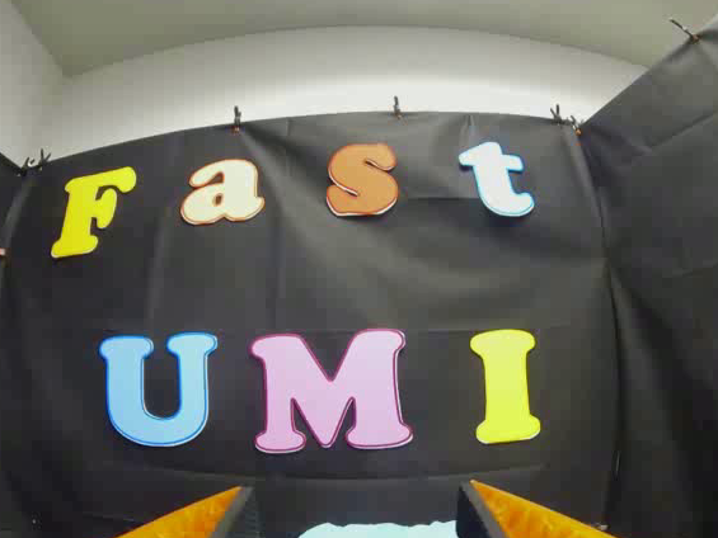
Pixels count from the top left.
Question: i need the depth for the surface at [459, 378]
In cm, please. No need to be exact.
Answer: The depth is 88 cm.

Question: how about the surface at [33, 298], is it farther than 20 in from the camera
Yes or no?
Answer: Yes

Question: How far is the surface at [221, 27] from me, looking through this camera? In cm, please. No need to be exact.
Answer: It's 217 cm away.

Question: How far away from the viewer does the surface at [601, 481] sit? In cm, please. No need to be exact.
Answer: Somewhere near 75 cm.

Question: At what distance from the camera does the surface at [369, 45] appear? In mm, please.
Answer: Maybe 2197 mm.

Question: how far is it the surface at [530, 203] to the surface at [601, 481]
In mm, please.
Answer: Around 858 mm, point to point.

